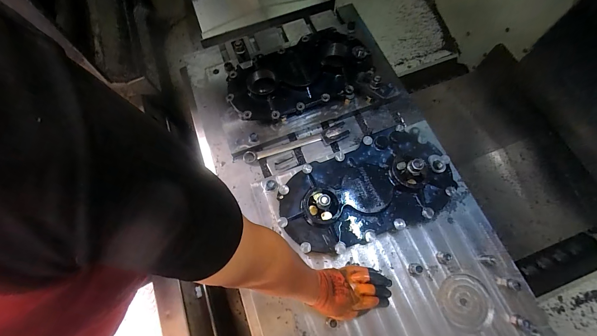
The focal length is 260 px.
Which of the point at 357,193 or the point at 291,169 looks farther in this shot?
the point at 291,169

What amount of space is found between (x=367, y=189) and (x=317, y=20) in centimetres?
62.1

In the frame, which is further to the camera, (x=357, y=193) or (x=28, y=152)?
(x=357, y=193)

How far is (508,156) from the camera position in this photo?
3.551ft

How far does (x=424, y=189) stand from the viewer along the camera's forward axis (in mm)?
585

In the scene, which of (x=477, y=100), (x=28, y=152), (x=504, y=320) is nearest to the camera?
(x=28, y=152)

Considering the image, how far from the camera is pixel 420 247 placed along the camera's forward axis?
2.002 feet

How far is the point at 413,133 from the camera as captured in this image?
68.8cm

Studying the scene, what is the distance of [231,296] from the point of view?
944mm

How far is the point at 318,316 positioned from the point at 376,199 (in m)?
0.281

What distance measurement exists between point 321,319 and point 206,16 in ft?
3.824

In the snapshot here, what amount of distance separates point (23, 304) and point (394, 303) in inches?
23.12

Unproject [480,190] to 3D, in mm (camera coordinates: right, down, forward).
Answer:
(725, 89, 1045)

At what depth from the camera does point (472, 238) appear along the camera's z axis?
24.10 inches

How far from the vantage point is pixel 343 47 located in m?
0.743

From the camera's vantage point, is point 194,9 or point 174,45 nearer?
point 194,9

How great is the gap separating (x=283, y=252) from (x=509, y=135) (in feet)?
3.896

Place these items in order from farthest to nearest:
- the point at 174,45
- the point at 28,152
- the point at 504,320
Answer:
1. the point at 174,45
2. the point at 504,320
3. the point at 28,152

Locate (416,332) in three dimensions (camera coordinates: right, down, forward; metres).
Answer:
(0.250, 0.347, 0.557)

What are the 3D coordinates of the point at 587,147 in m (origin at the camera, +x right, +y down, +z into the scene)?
(1.099, -0.078, 1.001)

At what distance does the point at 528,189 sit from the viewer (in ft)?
3.580

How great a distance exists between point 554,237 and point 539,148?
37.1 cm

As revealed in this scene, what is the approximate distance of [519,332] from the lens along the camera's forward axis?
54.4cm
